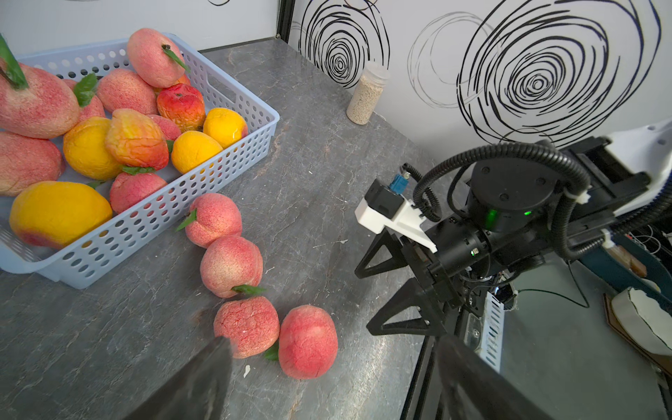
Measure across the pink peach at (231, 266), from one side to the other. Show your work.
Real size: about 5.5 cm
Edge pixels: (219, 238), (239, 285)
Size in the image = sqrt((239 - 219)^2 + (285 - 238)^2) = 51 px
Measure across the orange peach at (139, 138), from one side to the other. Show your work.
Real size: about 6.0 cm
Edge pixels: (131, 166), (146, 116)
Size in the image = sqrt((146 - 131)^2 + (166 - 116)^2) = 52 px
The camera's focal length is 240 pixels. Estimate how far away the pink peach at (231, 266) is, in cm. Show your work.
Depth = focal length * real size / size in the image = 240 * 5.5 / 51 = 25.9 cm
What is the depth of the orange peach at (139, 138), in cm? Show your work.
Depth = focal length * real size / size in the image = 240 * 6.0 / 52 = 27.7 cm
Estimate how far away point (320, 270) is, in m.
0.37
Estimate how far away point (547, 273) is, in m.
0.57
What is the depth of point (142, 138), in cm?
27.5
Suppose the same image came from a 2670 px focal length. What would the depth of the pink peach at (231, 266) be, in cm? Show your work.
Depth = focal length * real size / size in the image = 2670 * 5.5 / 51 = 287.9 cm
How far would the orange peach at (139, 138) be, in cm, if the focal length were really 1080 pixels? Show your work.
Depth = focal length * real size / size in the image = 1080 * 6.0 / 52 = 124.6 cm
